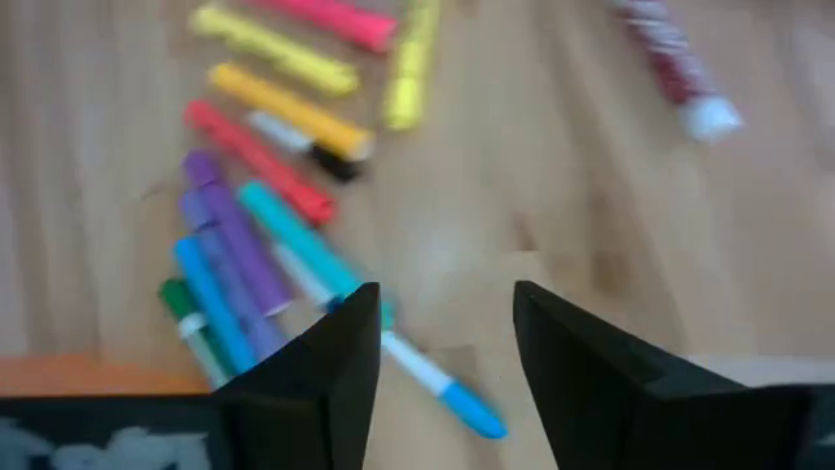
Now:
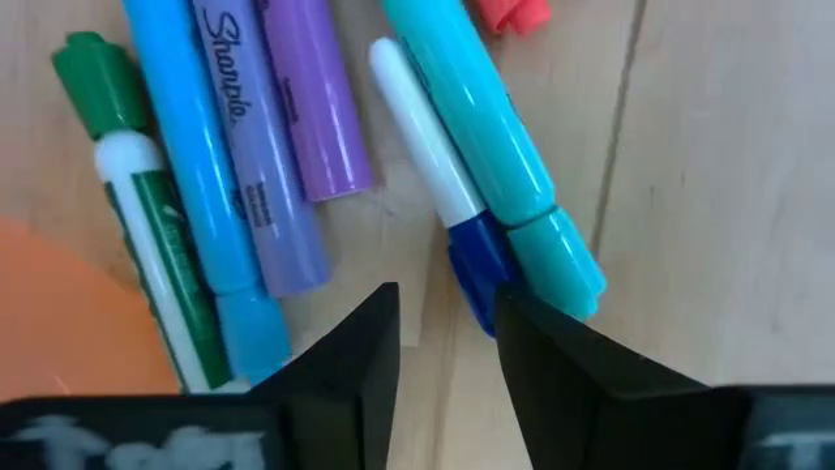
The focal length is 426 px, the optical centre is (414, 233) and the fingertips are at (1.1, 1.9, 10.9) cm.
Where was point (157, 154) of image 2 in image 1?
[204, 318]
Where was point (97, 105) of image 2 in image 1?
[177, 306]
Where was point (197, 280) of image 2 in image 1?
[231, 368]
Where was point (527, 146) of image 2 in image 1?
[343, 265]
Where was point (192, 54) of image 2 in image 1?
[207, 273]
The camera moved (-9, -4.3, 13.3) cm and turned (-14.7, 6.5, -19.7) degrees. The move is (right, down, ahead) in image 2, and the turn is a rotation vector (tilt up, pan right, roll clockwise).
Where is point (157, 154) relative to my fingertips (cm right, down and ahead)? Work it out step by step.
In image 1: (204, 318)
Lens distortion: small
Corrected for the turn = (204, 318) rotated by (14.7, -6.5, 19.7) degrees = (141, 122)
Parallax in y = 122 − 154 = -32 px
Pixels from centre = 122 − 233 = -111 px
Depth = (focal length × move down − pixels from centre × move ahead) / parallax = (426 × (-4.3) − (-111) × 13.3) / (-32) = (-1831.8 − (-1476.3)) / (-32) = -355.5 / (-32) = 11.1 cm
Right of the camera = (x − centre x) × depth / focal length = (157 − 414) × 11.1 / 426 = -6.7 cm
Down from the camera = (y − centre y) × depth / focal length = (154 − 233) × 11.1 / 426 = -2.1 cm
Offset = (right, down, depth) − fingertips = (-6.7, -2.1, 11.1) − (1.1, 1.9, 10.9) = (-7.8, -4.0, 0.2) cm
Between the fingers? no
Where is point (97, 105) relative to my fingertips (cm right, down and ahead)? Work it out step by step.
In image 1: (177, 306)
Lens distortion: small, but the parallax is too slight for a reliable depth
Estimated depth ≈ 11.3 cm
Right of the camera = (x − centre x) × depth / focal length = (97 − 414) × 11.3 / 426 = -8.4 cm
Down from the camera = (y − centre y) × depth / focal length = (105 − 233) × 11.3 / 426 = -3.4 cm
Offset = (right, down, depth) − fingertips = (-8.4, -3.4, 11.3) − (1.1, 1.9, 10.9) = (-9.5, -5.3, 0.4) cm
Between the fingers? no
